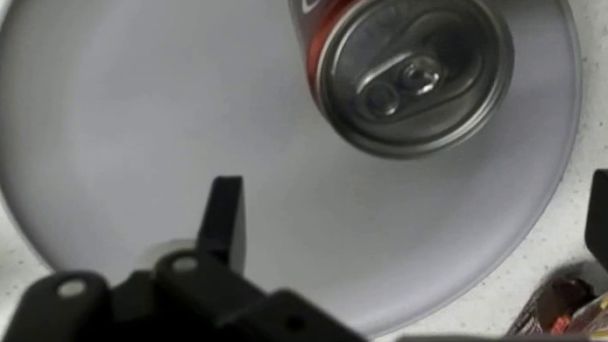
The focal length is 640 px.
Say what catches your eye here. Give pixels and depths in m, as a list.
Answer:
- plate (142,81): 0.276 m

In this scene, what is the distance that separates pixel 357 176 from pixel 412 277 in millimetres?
74

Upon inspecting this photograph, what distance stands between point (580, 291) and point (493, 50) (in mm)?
235

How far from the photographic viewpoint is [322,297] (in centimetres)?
35.7

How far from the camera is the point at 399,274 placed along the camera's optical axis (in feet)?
1.161

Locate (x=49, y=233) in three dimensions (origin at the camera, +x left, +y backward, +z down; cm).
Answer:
(12.1, -30.5, 2.9)

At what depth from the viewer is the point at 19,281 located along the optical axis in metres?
0.334

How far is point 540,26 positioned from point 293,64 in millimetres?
109

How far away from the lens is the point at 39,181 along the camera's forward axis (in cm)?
29.1

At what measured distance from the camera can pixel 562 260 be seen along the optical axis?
0.370 m

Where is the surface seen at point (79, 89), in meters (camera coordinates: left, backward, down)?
(0.097, -0.273, -0.036)

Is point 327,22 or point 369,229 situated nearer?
point 327,22

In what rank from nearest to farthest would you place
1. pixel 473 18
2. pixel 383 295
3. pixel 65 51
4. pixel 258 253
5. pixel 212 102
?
pixel 473 18 → pixel 65 51 → pixel 212 102 → pixel 258 253 → pixel 383 295

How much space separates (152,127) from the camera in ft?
0.947

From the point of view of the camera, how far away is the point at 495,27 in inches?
6.59

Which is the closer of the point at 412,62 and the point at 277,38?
the point at 412,62

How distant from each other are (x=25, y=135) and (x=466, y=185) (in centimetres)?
21.1

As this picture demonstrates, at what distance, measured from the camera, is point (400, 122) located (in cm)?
17.8
